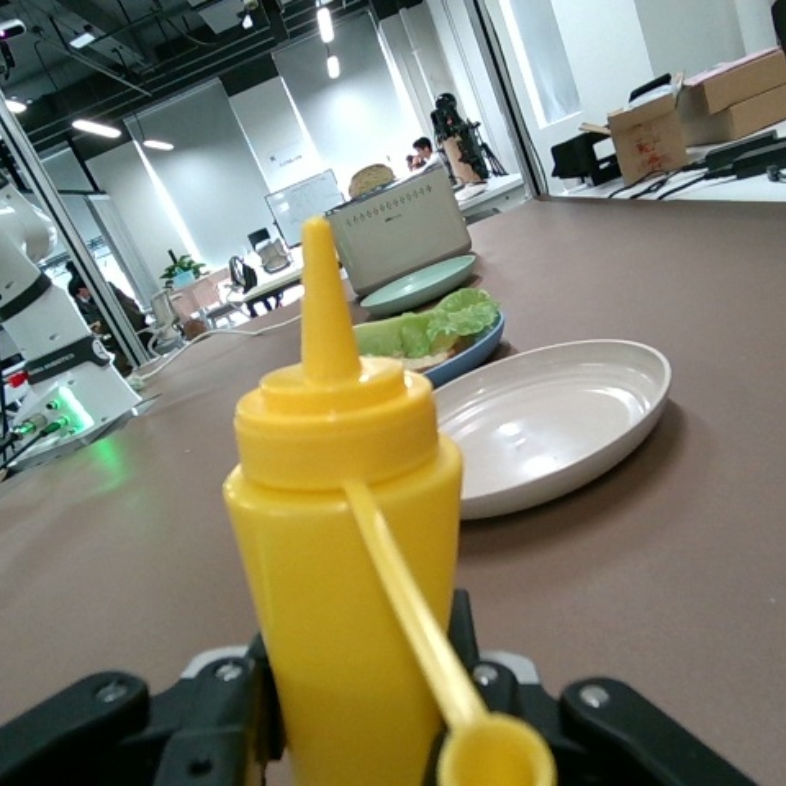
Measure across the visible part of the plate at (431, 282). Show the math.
Actual size ~ 17.3 cm
Edge pixels: (368, 309), (472, 264)
Size in pixels = sqrt((472 - 368)**2 + (309 - 264)**2) = 113 px
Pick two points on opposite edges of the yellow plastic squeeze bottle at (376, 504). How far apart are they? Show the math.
Actual size ~ 3.8 cm
Edge pixels: (226, 498), (458, 508)
Size in pixels = sqrt((458 - 226)**2 + (508 - 498)**2) = 232 px
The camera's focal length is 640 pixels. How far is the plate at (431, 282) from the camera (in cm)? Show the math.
Distance = focal length * actual size / size in pixels = 640 * 17.3 / 113 = 98.0 cm
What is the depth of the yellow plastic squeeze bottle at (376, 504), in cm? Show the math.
Distance = focal length * actual size / size in pixels = 640 * 3.8 / 232 = 10.5 cm
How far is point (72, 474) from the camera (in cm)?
83.8
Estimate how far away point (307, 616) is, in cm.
10.2
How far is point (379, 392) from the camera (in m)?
0.101
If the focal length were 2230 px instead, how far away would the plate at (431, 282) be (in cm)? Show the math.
Distance = focal length * actual size / size in pixels = 2230 * 17.3 / 113 = 341.4 cm
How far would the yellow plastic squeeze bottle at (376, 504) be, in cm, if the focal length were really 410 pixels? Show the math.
Distance = focal length * actual size / size in pixels = 410 * 3.8 / 232 = 6.7 cm
